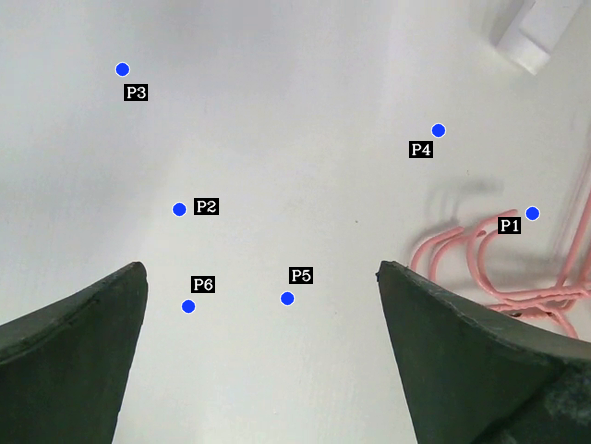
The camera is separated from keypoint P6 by 25.1 centimeters.
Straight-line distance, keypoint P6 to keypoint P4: 20.9 centimeters.
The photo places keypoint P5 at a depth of 26.1 centimeters.
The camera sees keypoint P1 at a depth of 29.4 centimeters.
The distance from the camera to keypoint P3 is 25.5 centimeters.
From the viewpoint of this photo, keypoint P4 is 28.7 centimeters away.
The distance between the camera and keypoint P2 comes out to 25.4 centimeters.
